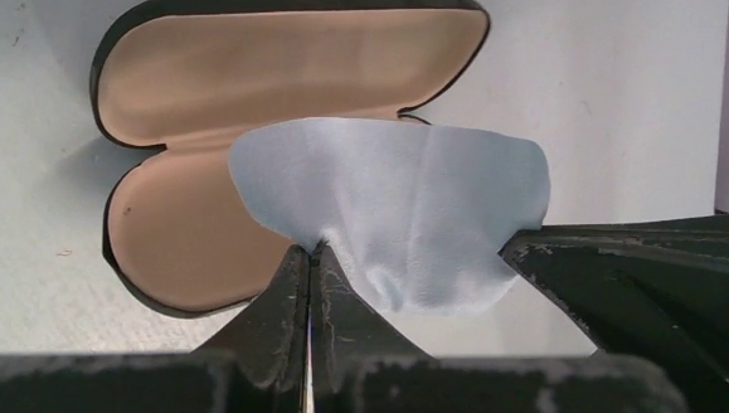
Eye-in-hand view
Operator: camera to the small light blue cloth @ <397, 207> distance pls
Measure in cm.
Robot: Roughly 17.5 centimetres.
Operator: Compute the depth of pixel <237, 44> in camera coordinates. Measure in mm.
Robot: Close to 166 millimetres.
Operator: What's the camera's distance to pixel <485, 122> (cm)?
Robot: About 30.8 centimetres.
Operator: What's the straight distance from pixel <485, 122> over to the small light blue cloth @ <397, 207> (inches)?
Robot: The distance is about 6.0 inches.
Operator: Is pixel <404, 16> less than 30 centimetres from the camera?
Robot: Yes.
